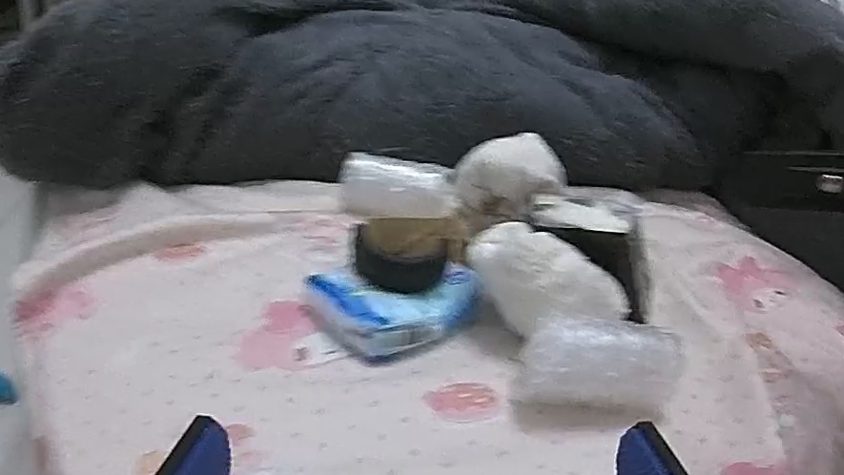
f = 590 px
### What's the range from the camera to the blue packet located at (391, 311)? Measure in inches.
Approximately 10.3 in.

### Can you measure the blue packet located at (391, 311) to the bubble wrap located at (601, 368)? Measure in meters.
My estimate is 0.096 m.

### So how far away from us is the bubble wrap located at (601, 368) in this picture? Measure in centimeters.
Looks like 21.6 cm.

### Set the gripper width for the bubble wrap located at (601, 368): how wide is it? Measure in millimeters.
Around 36 mm across.

